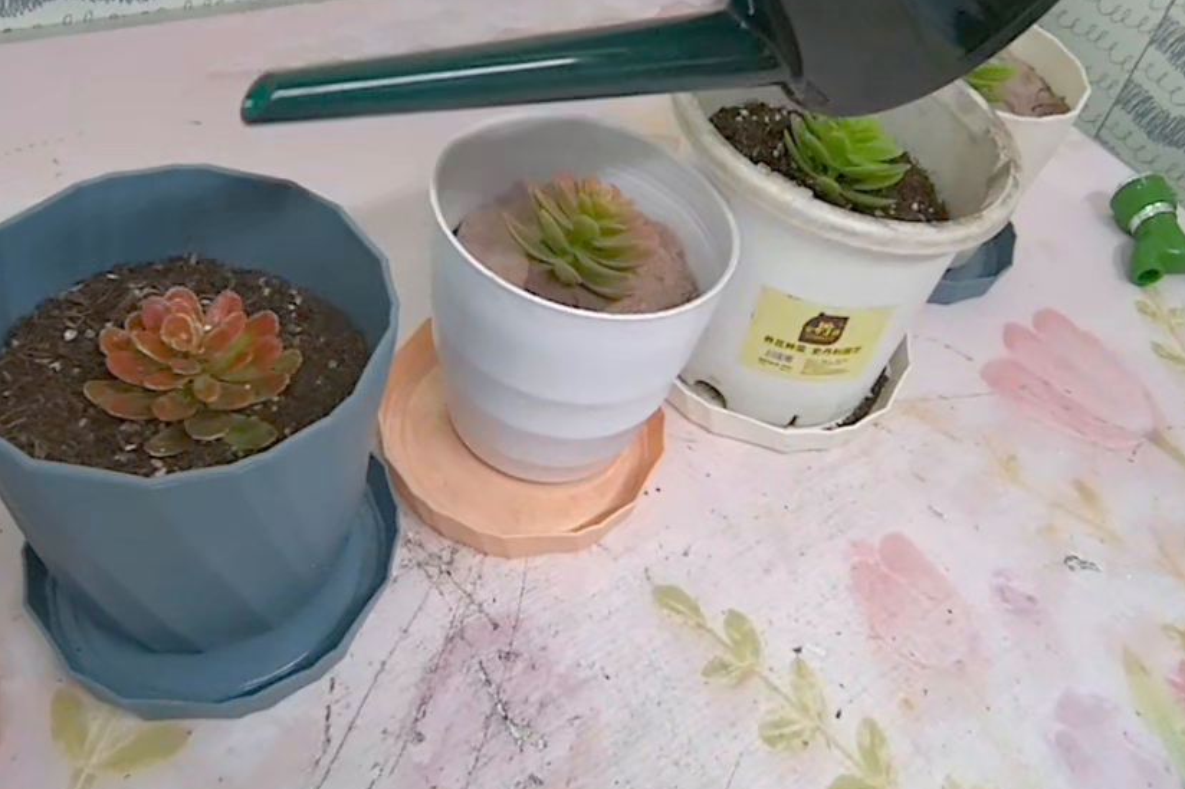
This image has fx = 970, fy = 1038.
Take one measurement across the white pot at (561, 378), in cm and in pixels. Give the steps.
Real span ≈ 12.4 cm
Edge pixels: (433, 302), (722, 295)
Apparent span = √((722 − 433)² + (302 − 295)²) = 289 px
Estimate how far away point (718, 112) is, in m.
0.51
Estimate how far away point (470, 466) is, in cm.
44.0
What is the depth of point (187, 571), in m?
0.30
